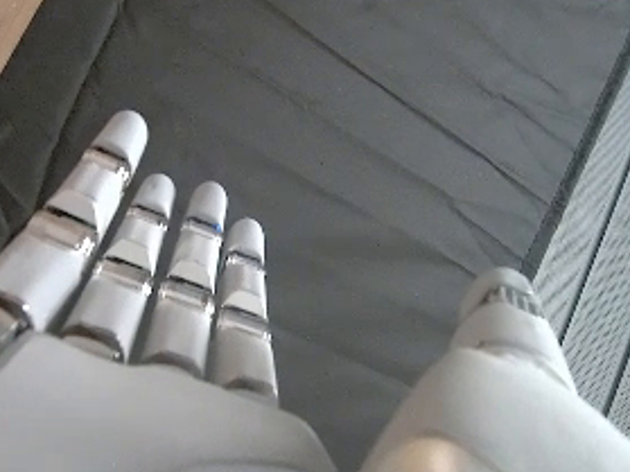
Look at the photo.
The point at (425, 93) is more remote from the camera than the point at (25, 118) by 0.248 metres.
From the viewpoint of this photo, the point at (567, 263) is 1.604 metres away.
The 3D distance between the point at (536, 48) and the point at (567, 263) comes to 0.866 metres.
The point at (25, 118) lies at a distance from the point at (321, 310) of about 0.470 metres.
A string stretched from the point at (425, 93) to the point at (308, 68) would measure 0.199 metres.
